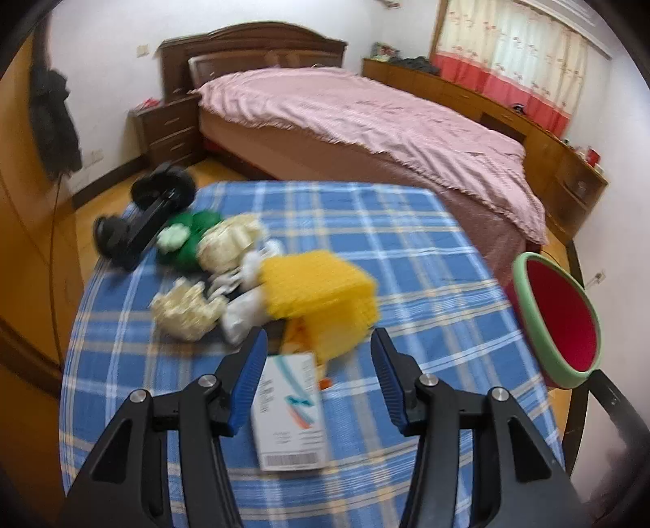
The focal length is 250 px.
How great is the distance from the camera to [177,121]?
3.905ft

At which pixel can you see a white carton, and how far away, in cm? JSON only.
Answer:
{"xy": [289, 410], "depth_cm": 15.1}

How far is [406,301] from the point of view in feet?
0.861

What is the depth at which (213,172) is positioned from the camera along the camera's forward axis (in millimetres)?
1424

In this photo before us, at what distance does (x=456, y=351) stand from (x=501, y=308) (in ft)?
0.355

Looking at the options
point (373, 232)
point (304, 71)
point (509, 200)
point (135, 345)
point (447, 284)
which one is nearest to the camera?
point (135, 345)

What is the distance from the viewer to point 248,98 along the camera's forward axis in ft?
3.671

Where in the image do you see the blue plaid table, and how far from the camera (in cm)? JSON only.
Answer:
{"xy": [386, 228], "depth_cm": 34.2}

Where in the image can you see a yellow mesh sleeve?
[320, 292]

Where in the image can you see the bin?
(560, 321)

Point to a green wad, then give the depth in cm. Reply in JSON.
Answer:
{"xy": [191, 240], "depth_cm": 25.1}

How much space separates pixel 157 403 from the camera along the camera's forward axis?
0.064 m

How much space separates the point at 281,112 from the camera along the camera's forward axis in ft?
3.179

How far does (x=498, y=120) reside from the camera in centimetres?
190.1

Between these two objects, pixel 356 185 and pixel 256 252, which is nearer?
pixel 256 252

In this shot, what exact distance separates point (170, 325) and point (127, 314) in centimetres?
9.0

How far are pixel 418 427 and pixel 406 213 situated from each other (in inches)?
13.95

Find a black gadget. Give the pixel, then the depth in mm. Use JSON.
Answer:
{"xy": [150, 215], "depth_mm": 251}

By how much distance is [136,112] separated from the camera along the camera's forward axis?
3.296 ft

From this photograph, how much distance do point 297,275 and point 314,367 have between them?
70 mm

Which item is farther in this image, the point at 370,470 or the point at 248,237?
the point at 248,237

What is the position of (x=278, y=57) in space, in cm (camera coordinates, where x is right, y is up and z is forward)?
(-38.6, 188.2, 160.1)

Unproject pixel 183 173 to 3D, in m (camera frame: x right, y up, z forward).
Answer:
(-0.190, 0.130, 0.286)
